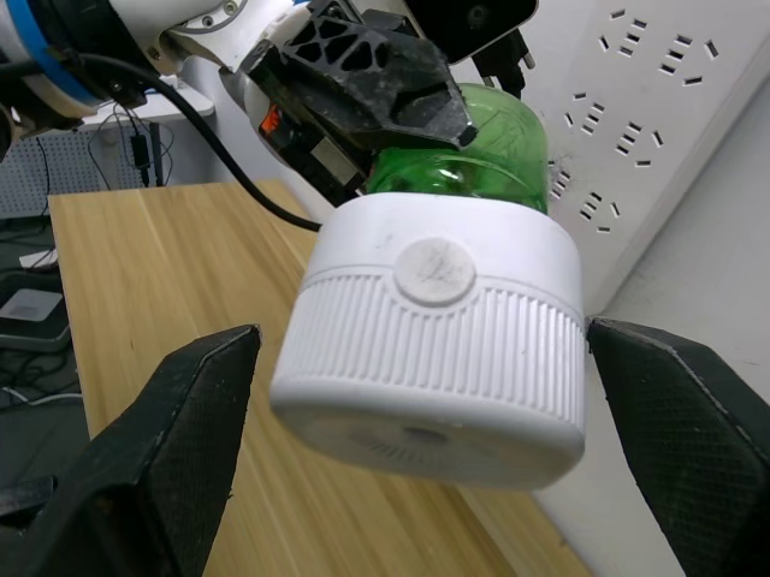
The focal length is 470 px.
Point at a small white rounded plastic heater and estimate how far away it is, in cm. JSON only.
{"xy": [431, 360], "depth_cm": 7.1}
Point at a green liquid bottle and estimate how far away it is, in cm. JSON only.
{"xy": [503, 167], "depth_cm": 10.3}
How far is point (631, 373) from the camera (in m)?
0.083
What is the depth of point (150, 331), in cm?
42.3
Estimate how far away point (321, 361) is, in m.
0.076
